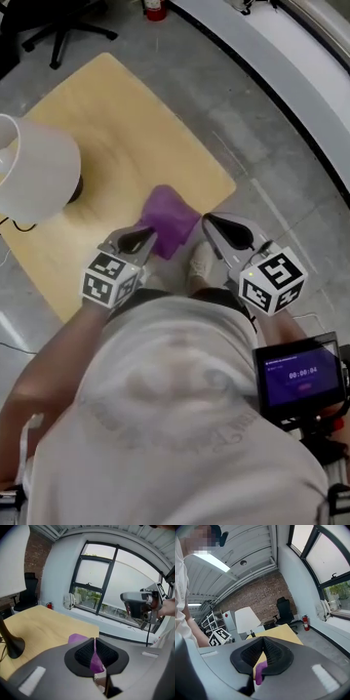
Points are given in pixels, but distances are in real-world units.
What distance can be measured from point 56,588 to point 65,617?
1265mm

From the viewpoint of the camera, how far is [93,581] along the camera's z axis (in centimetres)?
121.9

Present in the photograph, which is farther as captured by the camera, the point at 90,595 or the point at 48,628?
the point at 90,595

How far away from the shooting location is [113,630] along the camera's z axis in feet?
3.805

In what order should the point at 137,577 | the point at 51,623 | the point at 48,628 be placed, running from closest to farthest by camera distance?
1. the point at 48,628
2. the point at 51,623
3. the point at 137,577

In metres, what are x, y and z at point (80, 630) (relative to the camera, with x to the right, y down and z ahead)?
(-0.041, 0.104, 0.288)

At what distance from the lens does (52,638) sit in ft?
0.662

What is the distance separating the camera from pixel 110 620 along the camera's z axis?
1.337 m

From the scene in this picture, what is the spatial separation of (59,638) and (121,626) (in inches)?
56.00

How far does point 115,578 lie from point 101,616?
106.1cm

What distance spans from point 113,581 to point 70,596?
1.129 metres

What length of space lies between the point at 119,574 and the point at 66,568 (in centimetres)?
132.6

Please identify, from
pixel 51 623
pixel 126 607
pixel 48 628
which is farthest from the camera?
pixel 51 623

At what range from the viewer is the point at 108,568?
3.206ft

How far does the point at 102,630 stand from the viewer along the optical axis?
124.0 centimetres

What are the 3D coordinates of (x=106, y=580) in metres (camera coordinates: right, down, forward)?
(0.430, -0.774, 1.071)

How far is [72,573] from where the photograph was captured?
122.2 centimetres

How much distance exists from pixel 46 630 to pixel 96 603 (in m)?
1.349

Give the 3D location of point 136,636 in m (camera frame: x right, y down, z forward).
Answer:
(1.379, 0.691, 1.029)

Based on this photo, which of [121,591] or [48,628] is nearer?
[48,628]

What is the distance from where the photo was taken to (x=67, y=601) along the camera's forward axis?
1.259 meters

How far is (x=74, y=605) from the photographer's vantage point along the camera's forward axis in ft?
4.790

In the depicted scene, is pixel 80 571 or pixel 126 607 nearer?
pixel 126 607
